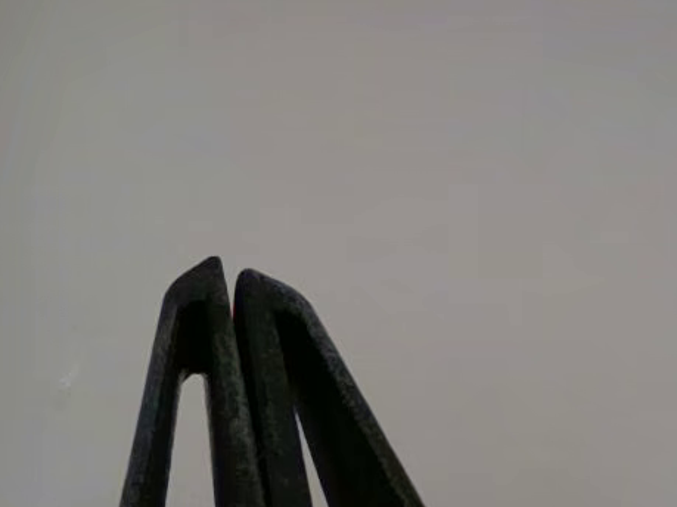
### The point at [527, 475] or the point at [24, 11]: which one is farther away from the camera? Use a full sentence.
As for the point at [527, 475] and the point at [24, 11], the farther away is the point at [24, 11].

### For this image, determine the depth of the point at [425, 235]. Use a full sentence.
The range from the camera to the point at [425, 235] is 11 in.

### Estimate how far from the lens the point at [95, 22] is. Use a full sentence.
The z-distance from the camera to the point at [95, 22] is 13 in.

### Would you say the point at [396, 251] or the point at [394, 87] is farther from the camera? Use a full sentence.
Between the point at [396, 251] and the point at [394, 87], the more distant from the lens is the point at [394, 87].

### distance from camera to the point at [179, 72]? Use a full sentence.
The point at [179, 72] lies at roughly 12 in from the camera.

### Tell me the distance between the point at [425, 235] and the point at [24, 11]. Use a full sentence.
distance from the point at [425, 235] to the point at [24, 11] is roughly 6 in

